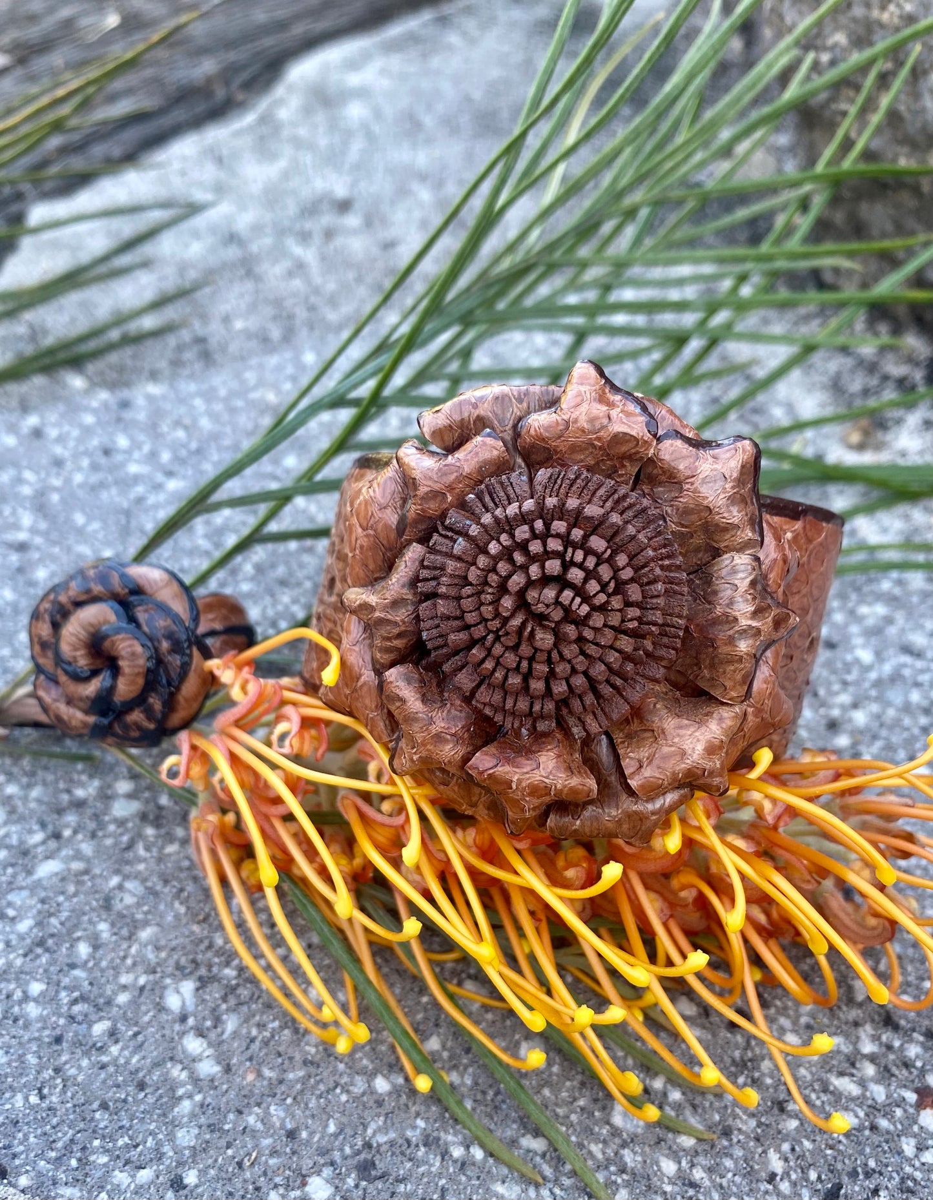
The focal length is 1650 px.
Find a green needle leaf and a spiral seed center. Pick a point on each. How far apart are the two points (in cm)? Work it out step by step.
Green needle leaf: pixel (405, 1037), depth ~ 20.5 cm
Spiral seed center: pixel (553, 601), depth ~ 18.2 cm
Offset across the image ~ 5.7 cm
Depth offset = 20.5 - 18.2 = 2.3 cm
Total distance = sqrt(offset across the image**2 + depth offset**2) = sqrt(5.7**2 + 2.3**2) = 6.1 cm
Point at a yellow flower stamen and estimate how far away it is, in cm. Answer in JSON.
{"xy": [243, 947], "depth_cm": 20.9}
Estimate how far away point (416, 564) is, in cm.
18.8
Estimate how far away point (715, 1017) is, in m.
0.218
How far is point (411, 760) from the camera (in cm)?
18.9
